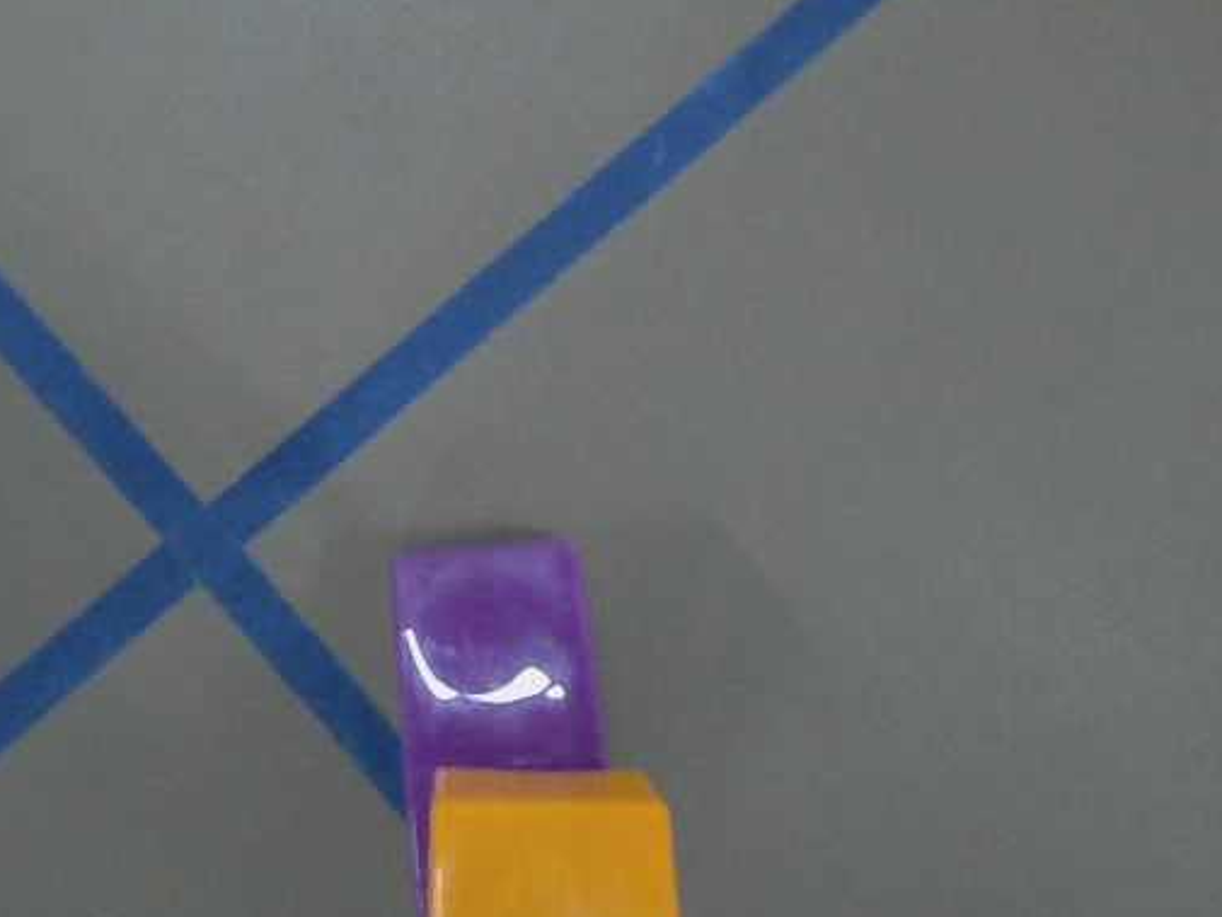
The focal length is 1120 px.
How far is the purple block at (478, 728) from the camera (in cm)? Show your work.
Physical span ≈ 3.3 cm
Endpoints: (404, 736), (599, 716)
Apparent span = √((599 − 404)² + (736 − 716)²) = 196 px
Depth = focal length × physical span / apparent span = 1120 × 3.3 / 196 = 18.9 cm
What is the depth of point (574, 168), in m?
0.203
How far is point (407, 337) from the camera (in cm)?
20.2
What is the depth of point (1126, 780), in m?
0.203
